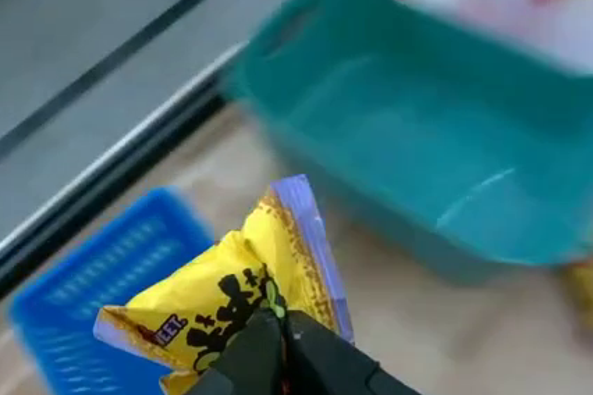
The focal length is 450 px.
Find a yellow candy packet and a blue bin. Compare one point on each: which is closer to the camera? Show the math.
Yellow candy packet: pixel (266, 267), depth ≈ 10.4 cm
Blue bin: pixel (479, 148), depth ≈ 29.4 cm
Compare the depths: 10.4 < 29.4
Closer: yellow candy packet
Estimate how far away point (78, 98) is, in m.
1.535
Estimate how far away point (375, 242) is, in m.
0.286
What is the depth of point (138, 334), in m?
0.104
